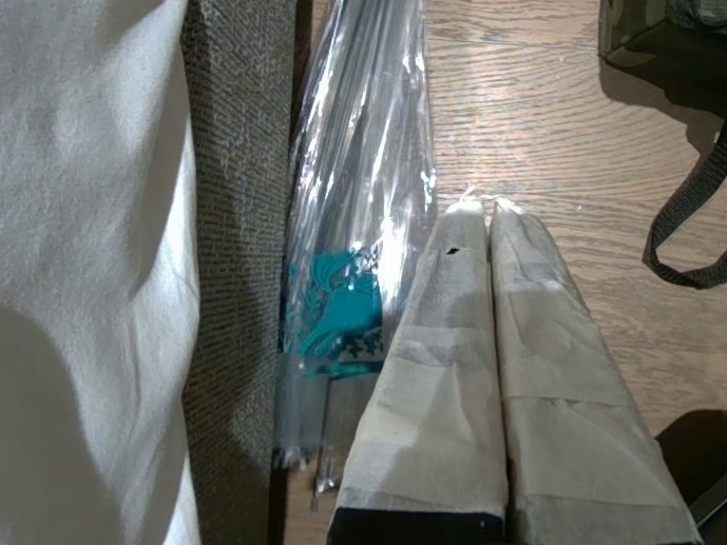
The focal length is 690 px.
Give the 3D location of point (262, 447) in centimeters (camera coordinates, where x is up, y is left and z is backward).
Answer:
(-11.8, 6.8, -47.0)

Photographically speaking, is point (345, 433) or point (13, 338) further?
point (345, 433)

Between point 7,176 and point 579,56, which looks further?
point 579,56

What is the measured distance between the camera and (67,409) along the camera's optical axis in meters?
0.208

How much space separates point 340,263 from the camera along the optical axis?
535 millimetres

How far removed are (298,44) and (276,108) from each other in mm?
177

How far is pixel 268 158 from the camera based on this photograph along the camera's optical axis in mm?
439

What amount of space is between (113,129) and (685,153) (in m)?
0.516

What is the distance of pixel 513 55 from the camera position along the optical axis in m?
0.599

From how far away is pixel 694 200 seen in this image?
1.899ft

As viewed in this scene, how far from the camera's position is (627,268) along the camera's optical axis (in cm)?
59.4

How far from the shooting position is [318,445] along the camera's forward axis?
54.0 centimetres

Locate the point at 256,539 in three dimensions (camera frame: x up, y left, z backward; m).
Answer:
(-0.181, 0.071, -0.472)

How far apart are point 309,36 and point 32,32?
0.453 m

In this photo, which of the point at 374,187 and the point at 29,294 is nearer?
the point at 29,294

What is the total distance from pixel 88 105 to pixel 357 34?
40.6 centimetres

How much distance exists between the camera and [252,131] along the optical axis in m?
0.400

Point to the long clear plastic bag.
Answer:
(367, 141)
